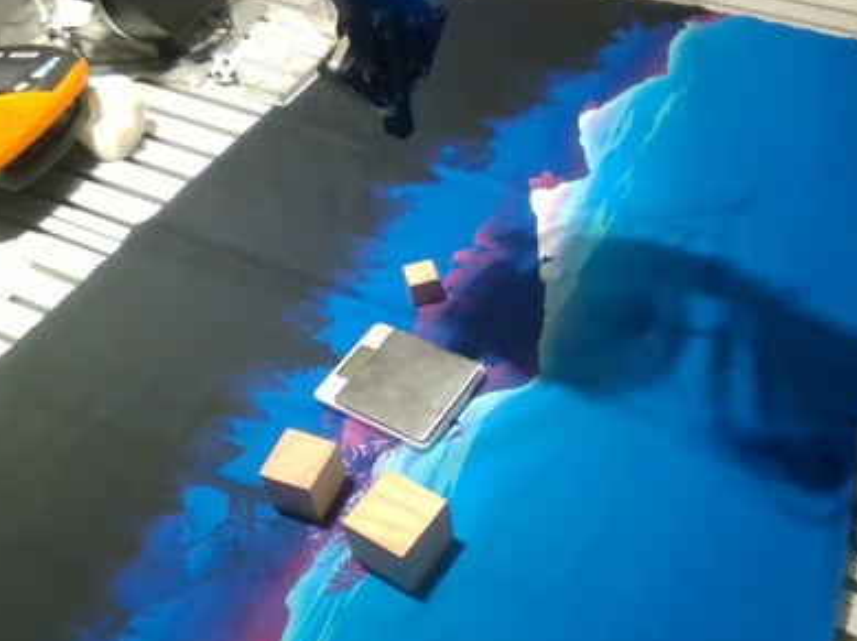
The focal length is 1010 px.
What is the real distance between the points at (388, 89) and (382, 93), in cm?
0.9
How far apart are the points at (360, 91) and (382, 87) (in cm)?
3.8
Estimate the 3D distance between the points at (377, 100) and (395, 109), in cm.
3.3
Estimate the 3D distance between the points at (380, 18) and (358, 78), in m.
0.047
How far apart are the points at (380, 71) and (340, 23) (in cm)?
5.3
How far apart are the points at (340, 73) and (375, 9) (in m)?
0.053
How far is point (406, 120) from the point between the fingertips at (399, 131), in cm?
1.3
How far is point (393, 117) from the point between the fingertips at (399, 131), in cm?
2.7
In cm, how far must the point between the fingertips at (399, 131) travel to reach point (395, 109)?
3.1
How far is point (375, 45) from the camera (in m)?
0.761
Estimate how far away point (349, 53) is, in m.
0.751
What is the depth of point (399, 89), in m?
0.804
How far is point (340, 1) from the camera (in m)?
0.731
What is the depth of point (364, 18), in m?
0.740
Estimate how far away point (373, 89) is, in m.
0.777
